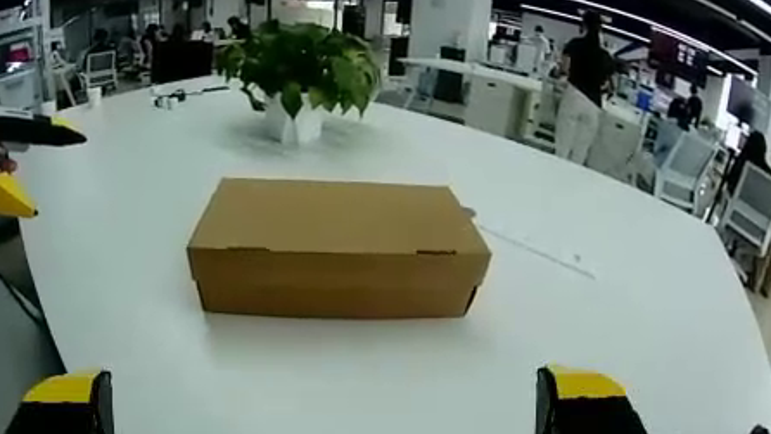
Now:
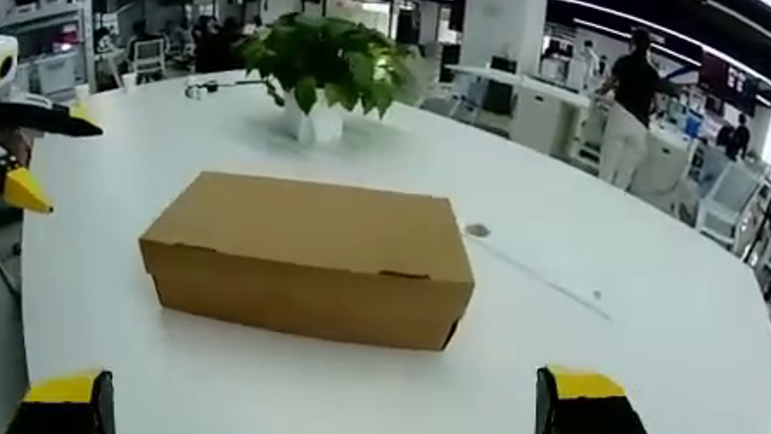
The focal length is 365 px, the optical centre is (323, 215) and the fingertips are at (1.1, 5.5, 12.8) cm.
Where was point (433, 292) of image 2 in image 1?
[455, 265]
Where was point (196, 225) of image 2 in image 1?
[232, 229]
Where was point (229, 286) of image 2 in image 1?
[275, 281]
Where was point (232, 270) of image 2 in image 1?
[276, 266]
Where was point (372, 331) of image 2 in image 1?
[403, 306]
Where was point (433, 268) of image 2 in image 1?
[454, 245]
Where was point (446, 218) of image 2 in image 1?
[452, 203]
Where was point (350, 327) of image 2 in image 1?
[383, 305]
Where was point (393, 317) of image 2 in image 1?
[422, 291]
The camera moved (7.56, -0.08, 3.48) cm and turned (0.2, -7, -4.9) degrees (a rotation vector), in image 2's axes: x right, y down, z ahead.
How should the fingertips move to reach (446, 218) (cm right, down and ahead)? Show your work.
In image 1: (452, 203)
Lens distortion: small
Corrected for the turn = (452, 203) rotated by (-0.2, 7, 4.9) degrees = (505, 217)
Parallax in x = 505 - 446 = 59 px
Pixels from centre = 505 - 323 = 182 px
Depth = (focal length × move right - pixels from centre × move ahead) / parallax = (365 × 7.56 - 182 × 3.48) / 59 = (2759.4 - 633.36) / 59 = 2126.04 / 59 = 36.0 cm
Right of the camera ≈ 12.7 cm
Down from the camera ≈ 0.3 cm
From the fingertips = (right, down, depth) - fingertips = (12.7, 0.3, 36.0) - (1.1, 5.5, 12.8) = (11.6, -5.2, 23.2) cm
Between the fingers? no
